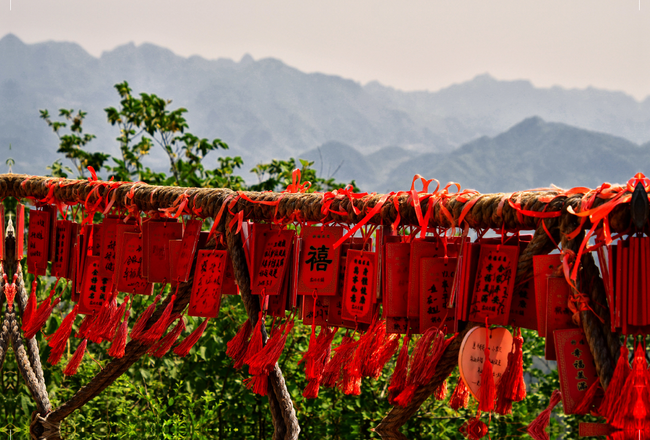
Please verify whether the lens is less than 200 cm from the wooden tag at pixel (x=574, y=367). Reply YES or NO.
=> YES
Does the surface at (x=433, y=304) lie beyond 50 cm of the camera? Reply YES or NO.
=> YES
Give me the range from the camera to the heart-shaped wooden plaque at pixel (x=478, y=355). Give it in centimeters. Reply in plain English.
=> Judging by eye, the heart-shaped wooden plaque at pixel (x=478, y=355) is 96.1 cm from the camera.
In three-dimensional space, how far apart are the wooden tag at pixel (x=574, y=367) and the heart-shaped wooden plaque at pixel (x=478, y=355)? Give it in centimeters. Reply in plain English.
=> Measured point to point, the wooden tag at pixel (x=574, y=367) and the heart-shaped wooden plaque at pixel (x=478, y=355) are 12.9 cm apart.
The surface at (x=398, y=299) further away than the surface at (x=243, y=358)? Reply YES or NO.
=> NO
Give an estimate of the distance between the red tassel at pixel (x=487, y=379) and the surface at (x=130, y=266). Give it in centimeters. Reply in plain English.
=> In the real scene, the red tassel at pixel (x=487, y=379) and the surface at (x=130, y=266) are separated by 77.6 cm, point to point.
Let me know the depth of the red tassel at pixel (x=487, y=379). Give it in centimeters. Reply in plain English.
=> Seen from the camera, the red tassel at pixel (x=487, y=379) lies at a depth of 94.3 cm.
